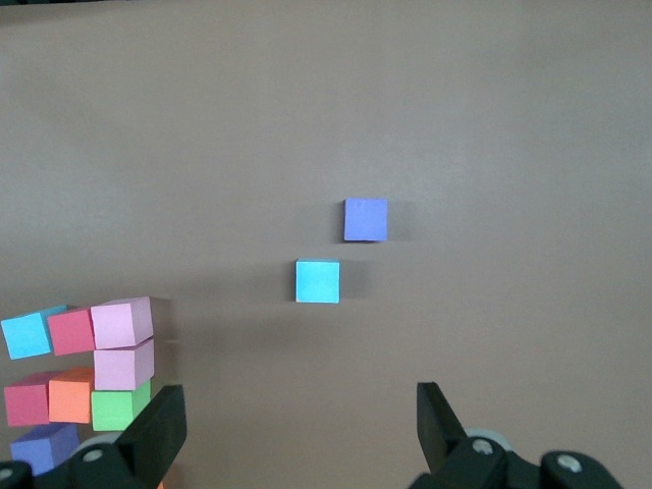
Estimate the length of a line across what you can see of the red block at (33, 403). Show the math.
Actual span ≈ 7.4 cm
Edges: (31, 375), (36, 424)
Span in pixels = √((36 - 31)² + (424 - 375)²) = 49 px
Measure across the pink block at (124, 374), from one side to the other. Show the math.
Actual span ≈ 6.2 cm
Edges: (123, 348), (125, 390)
Span in pixels = √((125 - 123)² + (390 - 348)²) = 42 px
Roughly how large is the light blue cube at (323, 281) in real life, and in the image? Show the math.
Actual span ≈ 6.1 cm
Edges: (296, 281), (339, 281)
Span in pixels = 339 - 296 = 43 px
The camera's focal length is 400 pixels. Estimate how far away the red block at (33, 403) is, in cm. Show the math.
Depth = focal length · actual span / span in pixels = 400 · 7.4 / 49 = 60.4 cm
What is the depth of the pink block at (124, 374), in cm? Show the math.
Depth = focal length · actual span / span in pixels = 400 · 6.2 / 42 = 59.0 cm
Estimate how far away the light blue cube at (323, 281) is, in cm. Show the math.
Depth = focal length · actual span / span in pixels = 400 · 6.1 / 43 = 56.7 cm
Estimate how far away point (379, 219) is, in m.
0.554
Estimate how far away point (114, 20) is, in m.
0.599
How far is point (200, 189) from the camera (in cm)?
61.3
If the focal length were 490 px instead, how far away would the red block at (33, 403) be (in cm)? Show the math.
Depth = focal length · actual span / span in pixels = 490 · 7.4 / 49 = 74.0 cm
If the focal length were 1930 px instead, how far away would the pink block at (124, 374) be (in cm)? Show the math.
Depth = focal length · actual span / span in pixels = 1930 · 6.2 / 42 = 284.9 cm
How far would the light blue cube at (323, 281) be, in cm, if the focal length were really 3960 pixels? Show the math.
Depth = focal length · actual span / span in pixels = 3960 · 6.1 / 43 = 561.8 cm
